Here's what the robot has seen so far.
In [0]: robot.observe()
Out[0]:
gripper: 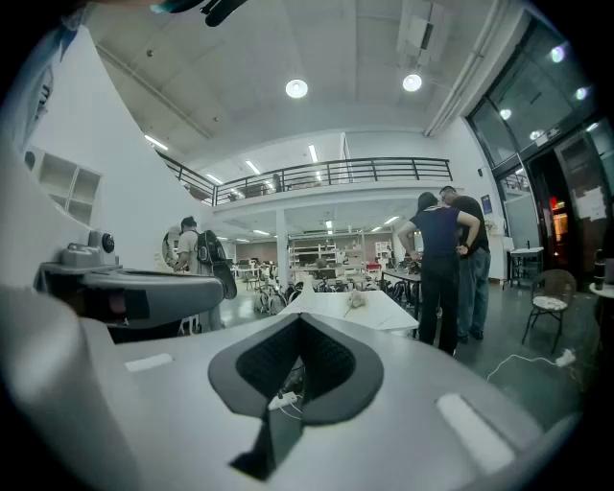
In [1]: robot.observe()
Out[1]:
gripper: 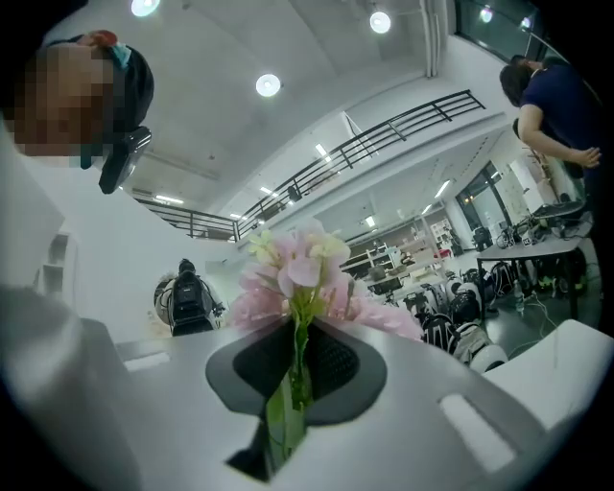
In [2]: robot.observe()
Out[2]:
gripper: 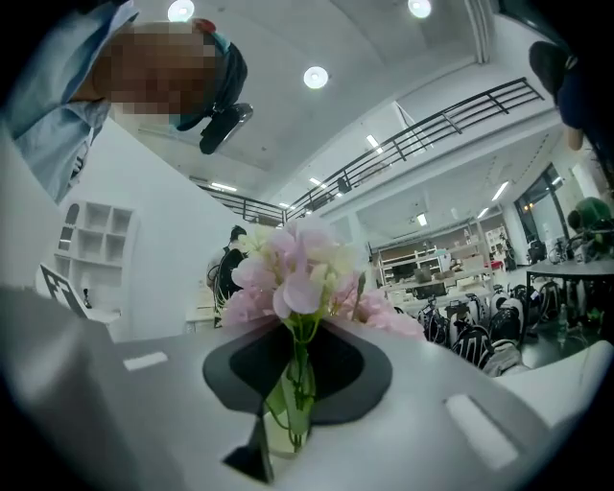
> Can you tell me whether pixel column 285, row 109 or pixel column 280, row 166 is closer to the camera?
pixel column 285, row 109
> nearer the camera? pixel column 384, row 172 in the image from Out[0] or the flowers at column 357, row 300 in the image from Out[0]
flowers at column 357, row 300 in the image from Out[0]
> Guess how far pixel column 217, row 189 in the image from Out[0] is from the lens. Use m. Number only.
4.68
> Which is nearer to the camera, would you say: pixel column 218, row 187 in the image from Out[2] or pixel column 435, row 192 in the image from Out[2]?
pixel column 435, row 192 in the image from Out[2]
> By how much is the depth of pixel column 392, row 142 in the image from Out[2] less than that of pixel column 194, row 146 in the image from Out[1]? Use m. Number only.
0.76
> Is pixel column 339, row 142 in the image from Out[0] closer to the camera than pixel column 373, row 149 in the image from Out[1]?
no
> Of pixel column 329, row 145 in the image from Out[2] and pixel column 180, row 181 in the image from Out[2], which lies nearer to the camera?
pixel column 180, row 181 in the image from Out[2]
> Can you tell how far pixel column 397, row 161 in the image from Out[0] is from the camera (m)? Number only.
3.41
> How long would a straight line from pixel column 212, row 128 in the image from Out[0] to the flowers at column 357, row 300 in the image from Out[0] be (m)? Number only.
6.46
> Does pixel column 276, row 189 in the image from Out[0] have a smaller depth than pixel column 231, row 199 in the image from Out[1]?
yes
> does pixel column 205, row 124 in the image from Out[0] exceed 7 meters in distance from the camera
no
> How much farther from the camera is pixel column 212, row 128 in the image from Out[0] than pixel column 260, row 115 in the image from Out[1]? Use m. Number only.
0.64
